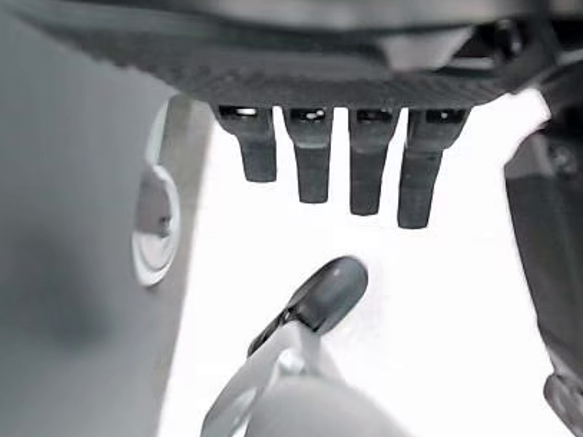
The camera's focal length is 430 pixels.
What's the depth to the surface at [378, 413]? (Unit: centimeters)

Roughly 15.8 centimeters.

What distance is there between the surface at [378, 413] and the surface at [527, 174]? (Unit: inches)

Close to 4.7 inches.

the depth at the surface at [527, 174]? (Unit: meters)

Depth: 0.069 meters.

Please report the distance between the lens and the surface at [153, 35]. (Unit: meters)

I'd say 0.059 meters.

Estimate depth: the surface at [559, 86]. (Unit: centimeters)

Roughly 6.1 centimeters.

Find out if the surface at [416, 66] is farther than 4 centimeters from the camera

yes

